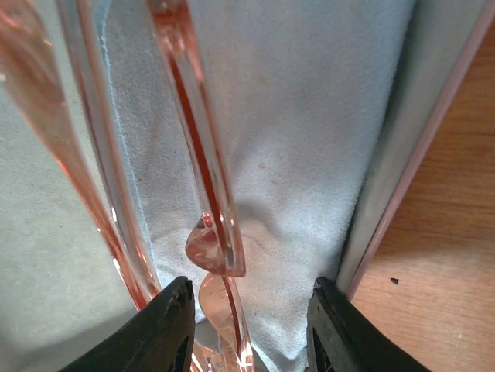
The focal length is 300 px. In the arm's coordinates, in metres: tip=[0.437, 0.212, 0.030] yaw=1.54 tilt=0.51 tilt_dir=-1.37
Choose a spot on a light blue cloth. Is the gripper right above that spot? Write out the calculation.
Light blue cloth: at (310, 116)
Where the gripper would land: (262, 271)
Gap right in the image ≈ 0.010 m
Gap up in the image ≈ 0.055 m
Image right, in the arm's axes = (cos(yaw), sin(yaw)) = (cos(1.54), sin(1.54)) = (0.031, 1.000)
Image up, in the arm's axes = (-sin(yaw), cos(yaw)) = (-1.000, 0.031)
Move = gap right * image right + gap up * image up = 0.010 * (0.031, 1.000) + 0.055 * (-1.000, 0.031) = (-0.055, 0.012) m
Goal = tip + move = (0.437, 0.212) + (-0.055, 0.012) = (0.382, 0.224) m
Length of the move = sqrt((-0.055)^2 + 0.012^2) = 0.056 m
Lined up (within 0.02 m)? 0.056 >= 0.02, so no
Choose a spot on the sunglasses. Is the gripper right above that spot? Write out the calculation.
Sunglasses: at (205, 178)
Where the gripper would land: (262, 271)
Gap right in the image ≈ -0.019 m
Gap up in the image ≈ 0.032 m
Image right, in the arm's axes = (cos(yaw), sin(yaw)) = (cos(1.54), sin(1.54)) = (0.031, 1.000)
Image up, in the arm's axes = (-sin(yaw), cos(yaw)) = (-1.000, 0.031)
Move = gap right * image right + gap up * image up = -0.019 * (0.031, 1.000) + 0.032 * (-1.000, 0.031) = (-0.033, -0.018) m
Goal = tip + move = (0.437, 0.212) + (-0.033, -0.018) = (0.404, 0.194) m
Length of the move = sqrt((-0.033)^2 + (-0.018)^2) = 0.038 m
Lined up (within 0.02 m)? 0.038 >= 0.02, so no
